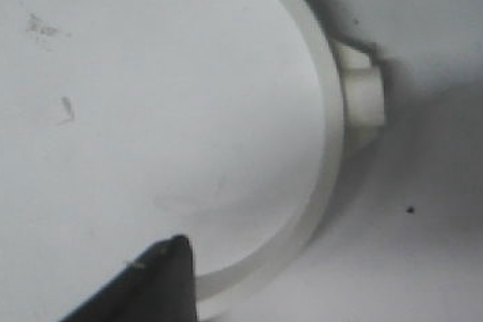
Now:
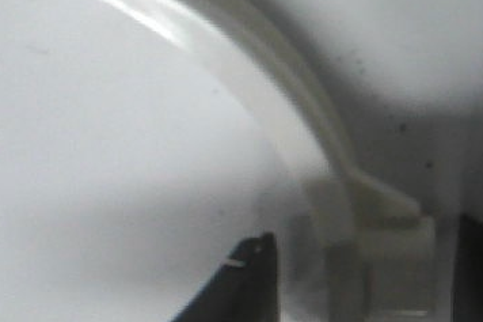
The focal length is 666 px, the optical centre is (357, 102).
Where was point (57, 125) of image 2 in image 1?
[151, 40]
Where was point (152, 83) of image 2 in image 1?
[208, 8]
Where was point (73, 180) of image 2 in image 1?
[160, 76]
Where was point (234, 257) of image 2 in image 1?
on the gripper
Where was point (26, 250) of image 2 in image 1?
[129, 128]
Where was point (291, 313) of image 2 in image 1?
[300, 155]
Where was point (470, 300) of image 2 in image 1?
on the gripper
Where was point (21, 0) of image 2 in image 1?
out of view
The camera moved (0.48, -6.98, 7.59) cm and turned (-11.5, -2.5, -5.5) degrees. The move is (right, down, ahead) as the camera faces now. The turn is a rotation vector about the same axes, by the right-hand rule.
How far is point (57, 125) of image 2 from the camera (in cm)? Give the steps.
Match in image 1: (151, 40)
Lens distortion: small
Without the rotation = (151, 40) rotated by (11.5, 2.5, 5.5) degrees = (188, -117)
Shift in y = -117 - 125 = -242 px
Pixels from centre = -117 - 102 = -219 px
Depth = (focal length * move down - pixels from centre * move ahead) / shift = (666 * (-6.98) - (-219) * 7.59) / (-242) = (-4648.68 - (-1662.21)) / (-242) = -2986.47 / (-242) = 12.3 cm
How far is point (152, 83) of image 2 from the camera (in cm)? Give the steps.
Match in image 1: (208, 8)
Lens distortion: small
Without the rotation = (208, 8) rotated by (11.5, 2.5, 5.5) degrees = (248, -146)
Shift in y = -146 - 83 = -229 px
Pixels from centre = -146 - 102 = -248 px
Depth = (focal length * move down - pixels from centre * move ahead) / shift = (666 * (-6.98) - (-248) * 7.59) / (-229) = (-4648.68 - (-1882.32)) / (-229) = -2766.36 / (-229) = 12.1 cm
